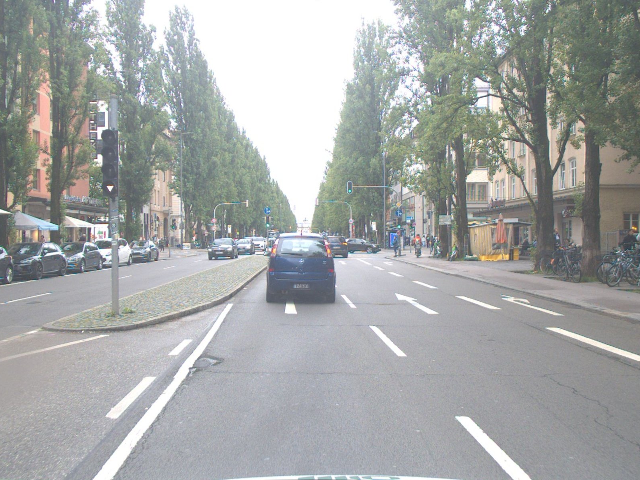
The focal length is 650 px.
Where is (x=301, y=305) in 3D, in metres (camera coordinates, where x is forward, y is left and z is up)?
(14.77, 0.42, -1.42)

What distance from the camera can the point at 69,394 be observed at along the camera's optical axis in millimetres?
6281

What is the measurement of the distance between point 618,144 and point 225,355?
583 inches

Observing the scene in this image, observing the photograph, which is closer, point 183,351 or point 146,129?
point 183,351

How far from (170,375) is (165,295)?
28.3 feet

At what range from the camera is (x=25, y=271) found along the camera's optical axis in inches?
989

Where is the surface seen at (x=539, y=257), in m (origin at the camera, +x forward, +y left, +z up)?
(27.96, -9.45, -0.74)

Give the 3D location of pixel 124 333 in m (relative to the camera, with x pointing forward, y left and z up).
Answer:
(10.10, 3.06, -1.40)

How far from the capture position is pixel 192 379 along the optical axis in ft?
23.4

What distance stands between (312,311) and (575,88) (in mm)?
12509

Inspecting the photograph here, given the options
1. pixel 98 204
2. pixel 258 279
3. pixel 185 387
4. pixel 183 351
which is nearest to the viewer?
pixel 185 387

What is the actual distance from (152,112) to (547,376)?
5582cm

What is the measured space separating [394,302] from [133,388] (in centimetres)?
980

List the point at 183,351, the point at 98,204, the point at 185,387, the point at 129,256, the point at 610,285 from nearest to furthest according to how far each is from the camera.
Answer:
the point at 185,387
the point at 183,351
the point at 610,285
the point at 129,256
the point at 98,204

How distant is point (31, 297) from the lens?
17.5 meters

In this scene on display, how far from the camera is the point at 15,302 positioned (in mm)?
16225

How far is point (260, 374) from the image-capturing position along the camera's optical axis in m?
7.28

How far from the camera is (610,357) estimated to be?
8.51 meters

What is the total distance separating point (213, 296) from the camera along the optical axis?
1537 cm

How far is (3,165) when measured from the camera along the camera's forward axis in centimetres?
3437

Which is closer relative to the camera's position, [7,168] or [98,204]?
[7,168]

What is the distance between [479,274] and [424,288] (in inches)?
298
